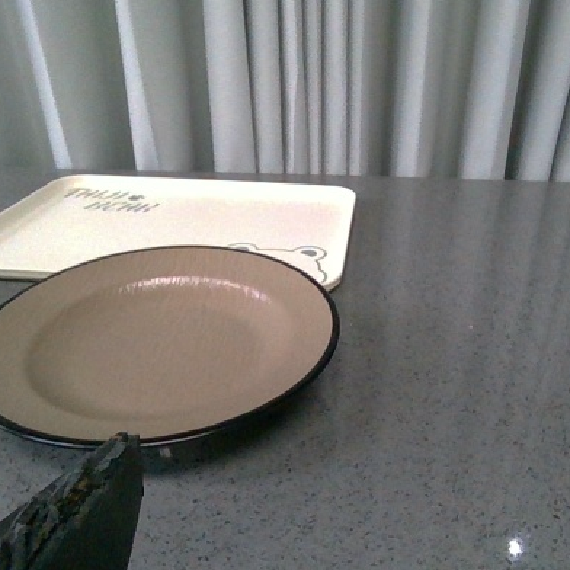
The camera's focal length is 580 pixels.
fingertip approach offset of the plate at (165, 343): 26.0cm
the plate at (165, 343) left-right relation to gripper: left
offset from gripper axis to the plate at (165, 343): left by 11.5cm, down by 14.3cm
